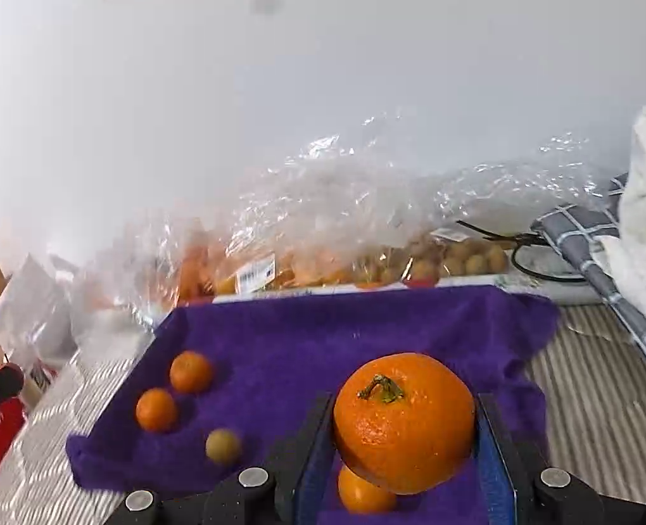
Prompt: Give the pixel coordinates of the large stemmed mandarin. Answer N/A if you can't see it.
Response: (405, 422)

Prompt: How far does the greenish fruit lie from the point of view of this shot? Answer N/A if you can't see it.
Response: About 25 cm.

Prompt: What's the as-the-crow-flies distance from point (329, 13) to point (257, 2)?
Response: About 9 cm.

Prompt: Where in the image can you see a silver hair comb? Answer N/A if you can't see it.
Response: N/A

